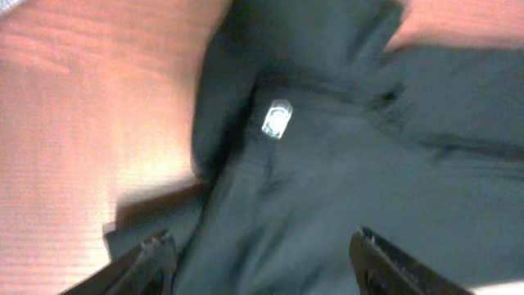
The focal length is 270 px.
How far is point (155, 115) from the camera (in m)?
0.220
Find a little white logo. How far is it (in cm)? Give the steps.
Position in the image: (277, 119)
Endpoints: (269, 136), (286, 99)
Span in pixels = sqrt((286 - 269)^2 + (136 - 99)^2) = 41 px
True span: about 3.7 cm
Distance from the camera = focal length * true span / span in pixels = 270 * 3.7 / 41 = 24.4 cm
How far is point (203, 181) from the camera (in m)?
0.229
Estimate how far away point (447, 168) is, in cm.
28.1
